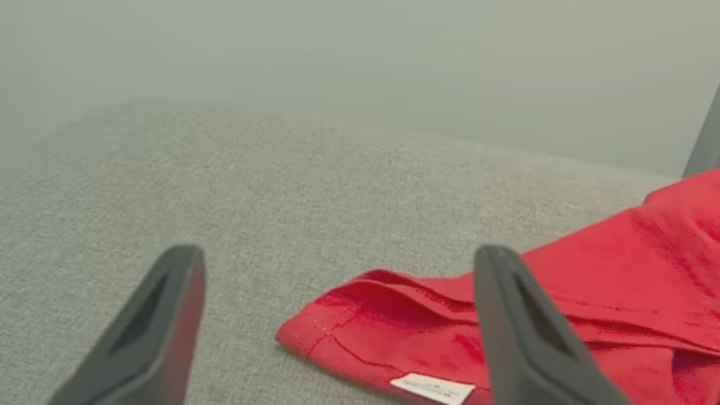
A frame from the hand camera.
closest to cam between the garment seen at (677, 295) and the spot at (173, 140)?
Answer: garment seen at (677, 295)
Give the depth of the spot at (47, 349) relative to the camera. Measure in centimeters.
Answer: 27.5
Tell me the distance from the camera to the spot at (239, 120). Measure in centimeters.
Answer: 52.6
